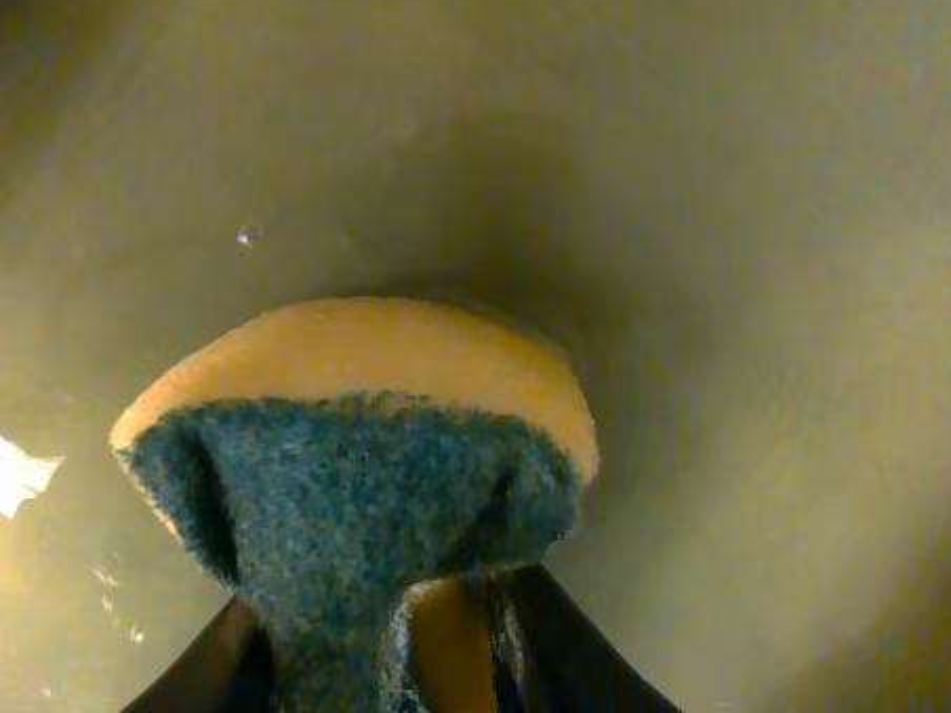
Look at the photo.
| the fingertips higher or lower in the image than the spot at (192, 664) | higher |
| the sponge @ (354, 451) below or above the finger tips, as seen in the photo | above |
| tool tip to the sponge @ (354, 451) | 36 mm |
